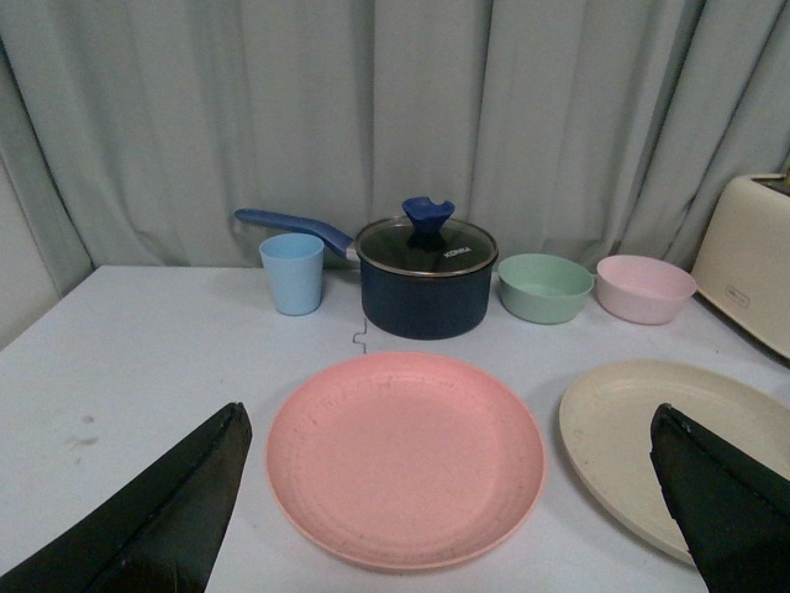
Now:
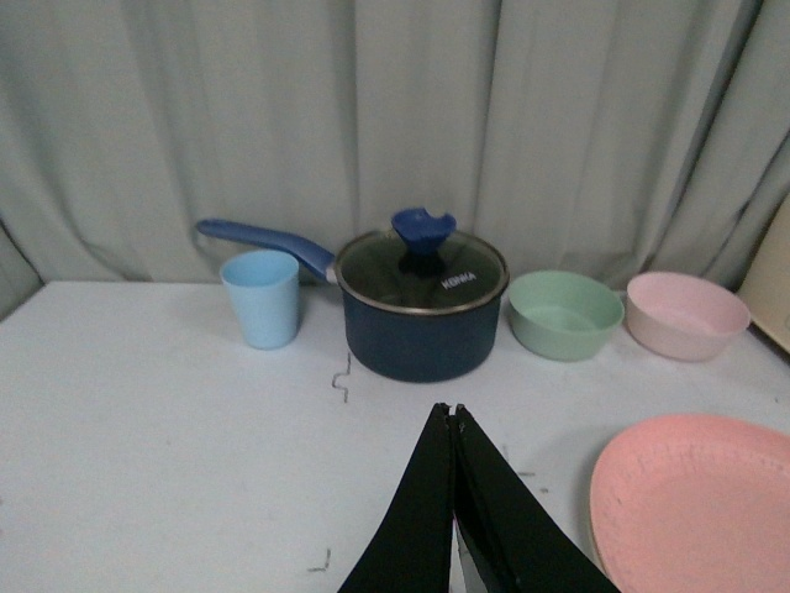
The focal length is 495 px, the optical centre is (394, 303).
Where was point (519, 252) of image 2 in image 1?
[507, 239]
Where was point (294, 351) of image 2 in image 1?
[318, 317]
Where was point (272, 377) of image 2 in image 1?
[302, 336]
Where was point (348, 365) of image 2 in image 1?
[365, 327]
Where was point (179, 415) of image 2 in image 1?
[227, 363]
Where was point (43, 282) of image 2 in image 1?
[95, 267]
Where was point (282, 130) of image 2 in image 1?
[311, 133]
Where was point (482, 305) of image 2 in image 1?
[477, 271]
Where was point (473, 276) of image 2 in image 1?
[469, 249]
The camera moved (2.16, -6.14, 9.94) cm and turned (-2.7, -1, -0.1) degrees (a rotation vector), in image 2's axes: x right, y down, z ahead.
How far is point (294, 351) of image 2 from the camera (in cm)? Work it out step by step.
Match in image 1: (318, 317)
Lens distortion: small
Without the rotation = (318, 317) rotated by (2.7, 1, 0.1) degrees = (327, 294)
Shift in y = 294 - 351 = -57 px
Pixels from centre = 294 - 303 = -9 px
Depth = (focal length * move down - pixels from centre * move ahead) / shift = (495 * (-6.14) - (-9) * 9.94) / (-57) = (-3039.3 - (-89.46)) / (-57) = -2949.84 / (-57) = 51.8 cm
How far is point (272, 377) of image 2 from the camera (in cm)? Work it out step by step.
Match in image 1: (302, 336)
Lens distortion: small
Without the rotation = (302, 336) rotated by (2.7, 1, 0.1) degrees = (311, 312)
Shift in y = 312 - 377 = -65 px
Pixels from centre = 312 - 303 = 9 px
Depth = (focal length * move down - pixels from centre * move ahead) / shift = (495 * (-6.14) - 9 * 9.94) / (-65) = (-3039.3 - 89.46) / (-65) = -3128.76 / (-65) = 48.1 cm
